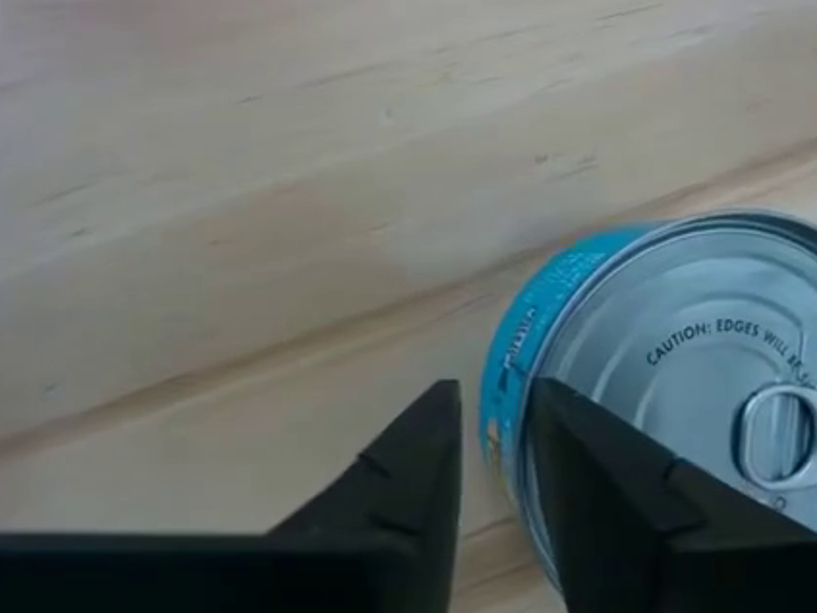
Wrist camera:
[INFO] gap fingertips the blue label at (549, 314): 0.02 m
